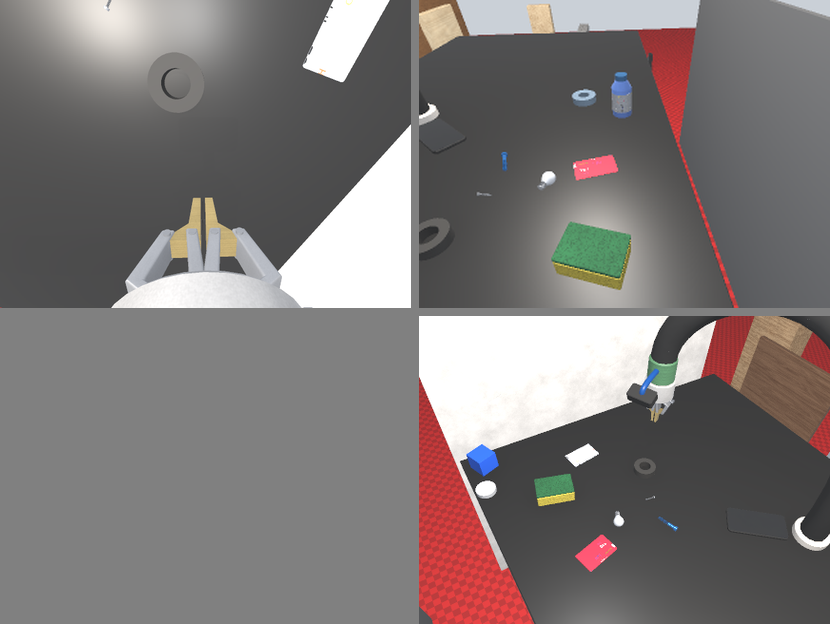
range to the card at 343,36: 20.7 centimetres.
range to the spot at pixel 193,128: 24.5 centimetres.
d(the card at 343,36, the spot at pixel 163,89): 20.3 centimetres.
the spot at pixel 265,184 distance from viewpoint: 27.6 centimetres.
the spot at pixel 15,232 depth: 30.8 centimetres.
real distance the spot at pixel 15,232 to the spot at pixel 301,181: 45.2 centimetres.
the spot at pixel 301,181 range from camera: 27.5 centimetres.
